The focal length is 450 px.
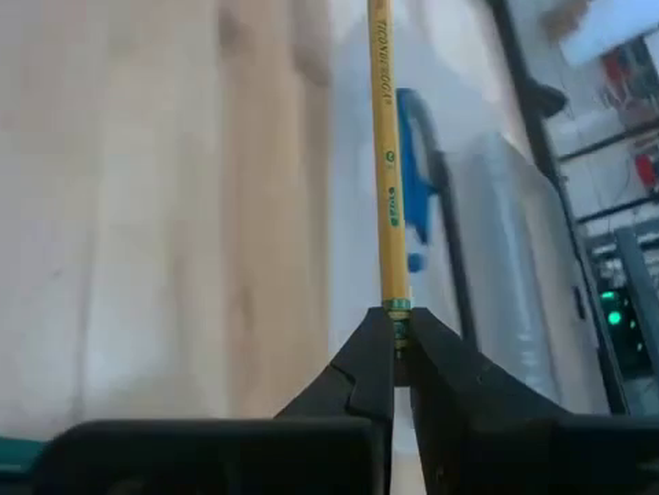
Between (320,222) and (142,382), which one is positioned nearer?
(142,382)

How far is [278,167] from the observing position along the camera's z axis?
199 mm

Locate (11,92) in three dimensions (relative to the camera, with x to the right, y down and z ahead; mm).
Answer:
(-91, -44, 132)

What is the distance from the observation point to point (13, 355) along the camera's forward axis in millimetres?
114

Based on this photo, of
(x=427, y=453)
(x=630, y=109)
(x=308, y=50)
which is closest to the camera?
(x=427, y=453)

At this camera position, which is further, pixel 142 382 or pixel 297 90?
pixel 297 90

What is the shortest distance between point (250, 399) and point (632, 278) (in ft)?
9.365

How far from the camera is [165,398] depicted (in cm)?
13.6

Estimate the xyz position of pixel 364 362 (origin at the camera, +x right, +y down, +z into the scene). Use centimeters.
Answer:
(0.6, 2.0, 7.6)

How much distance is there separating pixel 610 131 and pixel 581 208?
2.478ft

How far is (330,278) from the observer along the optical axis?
0.657 ft

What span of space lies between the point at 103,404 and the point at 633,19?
4609 mm

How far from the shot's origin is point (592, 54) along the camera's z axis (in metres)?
3.697

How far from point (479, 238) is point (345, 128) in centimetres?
11.1

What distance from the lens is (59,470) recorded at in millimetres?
37

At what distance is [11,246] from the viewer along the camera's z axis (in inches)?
4.74

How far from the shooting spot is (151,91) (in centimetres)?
16.6
